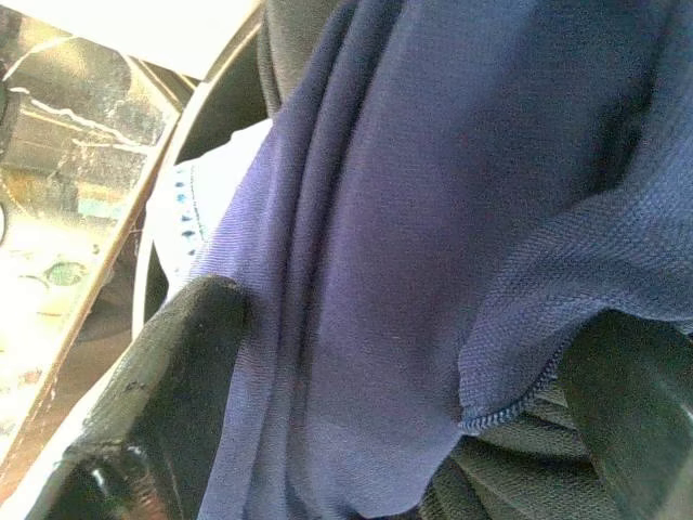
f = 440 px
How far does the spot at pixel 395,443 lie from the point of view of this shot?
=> 4.1 inches
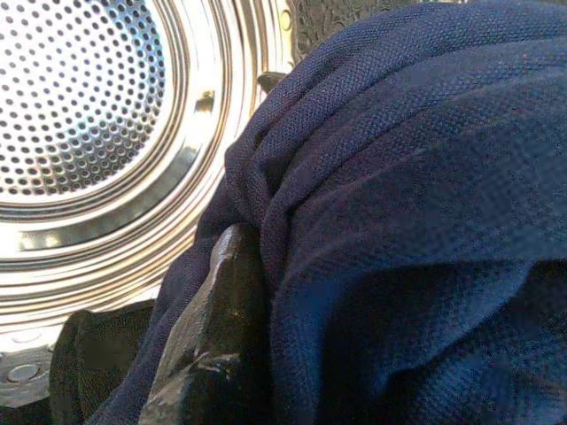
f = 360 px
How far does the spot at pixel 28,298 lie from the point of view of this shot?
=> 16.1 inches
